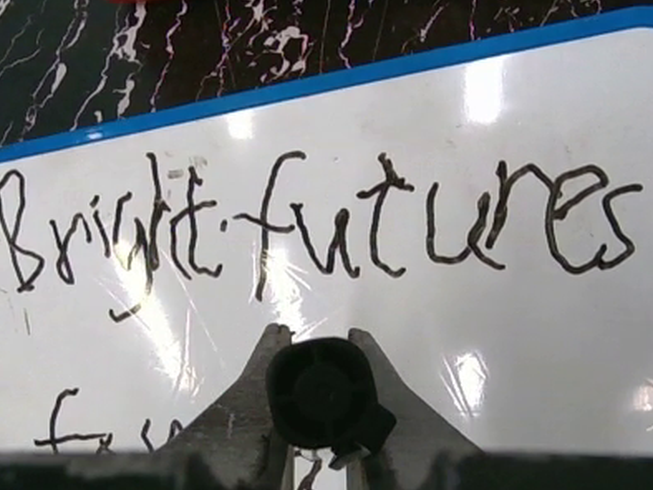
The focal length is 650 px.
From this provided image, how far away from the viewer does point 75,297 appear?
244mm

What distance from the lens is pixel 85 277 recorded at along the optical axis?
0.24 meters

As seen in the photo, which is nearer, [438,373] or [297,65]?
[438,373]

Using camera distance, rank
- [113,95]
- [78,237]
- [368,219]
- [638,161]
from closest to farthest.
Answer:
[638,161]
[368,219]
[78,237]
[113,95]

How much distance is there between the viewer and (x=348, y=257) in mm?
211

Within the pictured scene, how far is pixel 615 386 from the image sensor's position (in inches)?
7.59

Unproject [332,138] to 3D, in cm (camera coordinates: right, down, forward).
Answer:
(0.2, -3.4, 20.7)

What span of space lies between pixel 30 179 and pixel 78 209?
23 mm

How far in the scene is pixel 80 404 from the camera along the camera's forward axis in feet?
0.82

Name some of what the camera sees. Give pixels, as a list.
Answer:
- black marker [328, 396]

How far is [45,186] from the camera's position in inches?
9.44

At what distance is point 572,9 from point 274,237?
25.3cm

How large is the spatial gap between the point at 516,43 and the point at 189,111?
0.349 ft

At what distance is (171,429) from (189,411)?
12 mm

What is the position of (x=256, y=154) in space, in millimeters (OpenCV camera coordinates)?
(-23, -30, 215)

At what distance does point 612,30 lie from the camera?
18.0cm

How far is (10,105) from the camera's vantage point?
487 millimetres

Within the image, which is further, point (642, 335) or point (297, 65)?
point (297, 65)
